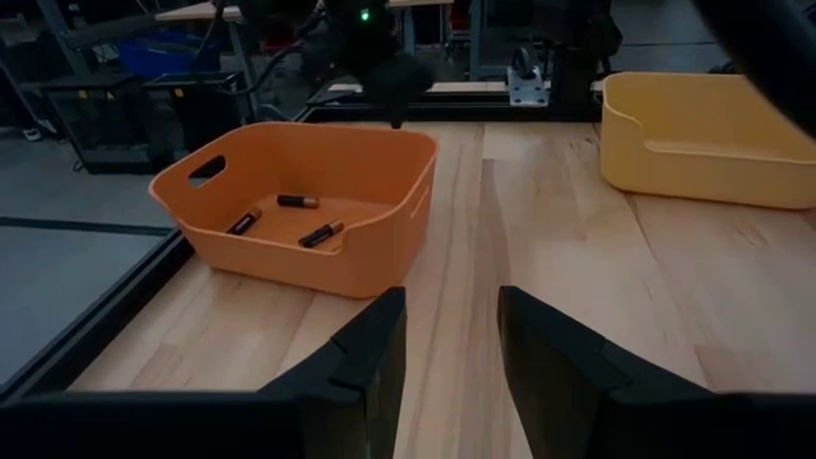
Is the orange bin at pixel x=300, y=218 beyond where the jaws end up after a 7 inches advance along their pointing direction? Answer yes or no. yes
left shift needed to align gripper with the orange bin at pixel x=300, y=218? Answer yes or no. yes
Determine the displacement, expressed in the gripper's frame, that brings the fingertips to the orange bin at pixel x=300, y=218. 4.6 inches to the left / 2.6 inches down / 11.0 inches forward
